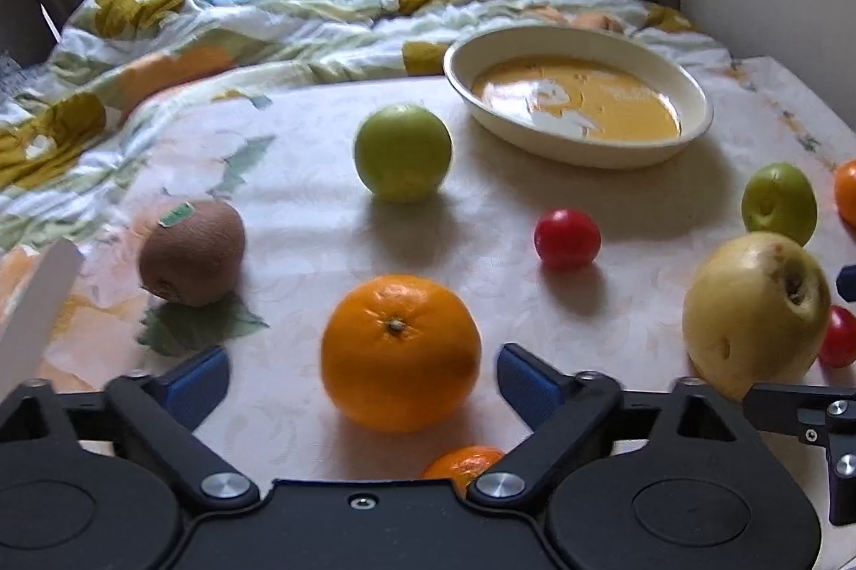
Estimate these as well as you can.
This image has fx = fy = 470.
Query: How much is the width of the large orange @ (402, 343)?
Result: 5.4 centimetres.
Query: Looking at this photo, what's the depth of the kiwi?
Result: 20.3 centimetres.
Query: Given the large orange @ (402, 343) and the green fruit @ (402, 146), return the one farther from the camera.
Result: The green fruit.
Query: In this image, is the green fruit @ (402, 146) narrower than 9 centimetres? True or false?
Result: True.
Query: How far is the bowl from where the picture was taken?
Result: 33.6 centimetres.
